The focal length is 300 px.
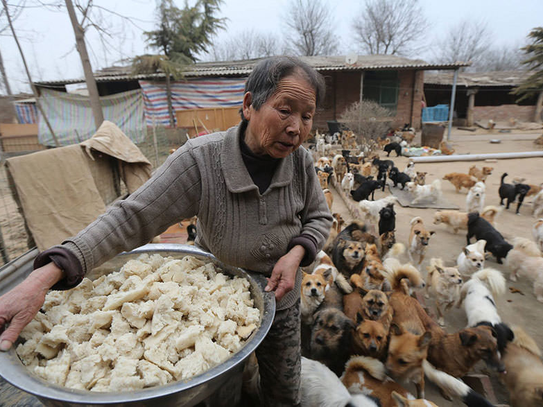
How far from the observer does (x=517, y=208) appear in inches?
279

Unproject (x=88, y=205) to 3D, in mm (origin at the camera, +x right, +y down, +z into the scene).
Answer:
(-2818, 32, 4630)

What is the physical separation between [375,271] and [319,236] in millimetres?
2709

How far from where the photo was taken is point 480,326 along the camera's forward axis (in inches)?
112

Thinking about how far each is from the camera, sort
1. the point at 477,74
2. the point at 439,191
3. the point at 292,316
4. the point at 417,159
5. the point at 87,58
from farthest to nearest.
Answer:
1. the point at 477,74
2. the point at 417,159
3. the point at 87,58
4. the point at 439,191
5. the point at 292,316

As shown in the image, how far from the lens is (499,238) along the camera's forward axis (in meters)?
4.93

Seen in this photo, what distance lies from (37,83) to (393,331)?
21.4 metres

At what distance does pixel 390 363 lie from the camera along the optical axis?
274cm

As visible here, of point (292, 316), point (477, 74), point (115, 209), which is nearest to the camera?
point (115, 209)

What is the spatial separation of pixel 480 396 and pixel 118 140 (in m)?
5.80

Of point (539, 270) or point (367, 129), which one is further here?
point (367, 129)

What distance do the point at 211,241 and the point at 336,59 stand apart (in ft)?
73.9

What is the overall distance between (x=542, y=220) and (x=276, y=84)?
650 centimetres

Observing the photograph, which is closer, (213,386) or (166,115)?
(213,386)

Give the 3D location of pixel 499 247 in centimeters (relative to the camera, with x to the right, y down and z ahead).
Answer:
(368, 70, 474)

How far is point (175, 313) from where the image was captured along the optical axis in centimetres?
117

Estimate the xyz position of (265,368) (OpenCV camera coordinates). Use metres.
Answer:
(-0.04, 0.97, 1.76)

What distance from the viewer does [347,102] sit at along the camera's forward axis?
1900 centimetres

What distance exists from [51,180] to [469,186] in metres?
9.75

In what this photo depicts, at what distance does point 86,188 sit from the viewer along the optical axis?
15.1ft

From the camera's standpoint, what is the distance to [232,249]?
1439 mm

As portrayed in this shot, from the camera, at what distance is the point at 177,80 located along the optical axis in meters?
16.2

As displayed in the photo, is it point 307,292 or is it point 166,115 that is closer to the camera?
point 307,292
